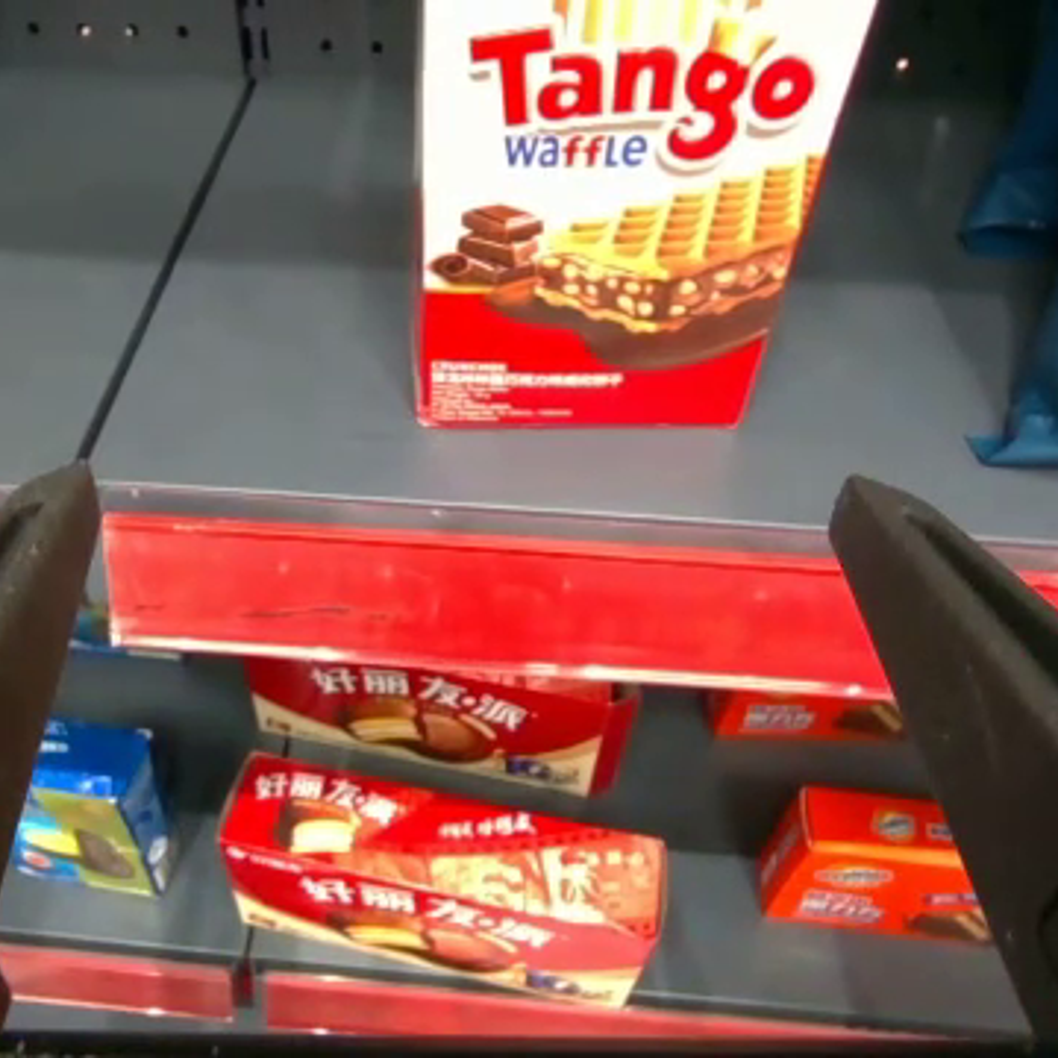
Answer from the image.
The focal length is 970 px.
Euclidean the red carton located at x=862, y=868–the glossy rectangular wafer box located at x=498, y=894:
8 inches
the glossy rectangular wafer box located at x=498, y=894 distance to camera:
20 inches
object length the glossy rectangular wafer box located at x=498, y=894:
9 inches
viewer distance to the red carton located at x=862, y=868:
21 inches
